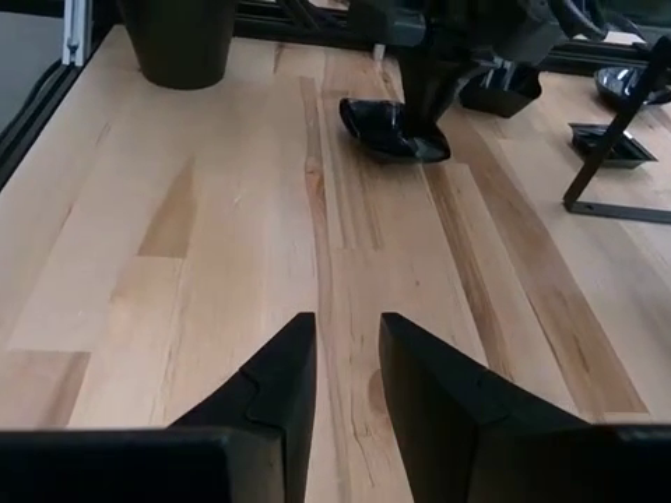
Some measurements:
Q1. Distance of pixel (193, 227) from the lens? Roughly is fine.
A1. Around 31 cm.

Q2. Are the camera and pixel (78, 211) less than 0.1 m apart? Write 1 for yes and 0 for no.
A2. 0

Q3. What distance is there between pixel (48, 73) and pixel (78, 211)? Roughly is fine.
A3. Around 21 cm.

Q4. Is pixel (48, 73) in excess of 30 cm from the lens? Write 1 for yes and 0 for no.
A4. 1

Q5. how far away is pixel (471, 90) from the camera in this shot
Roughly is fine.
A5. Around 47 cm.

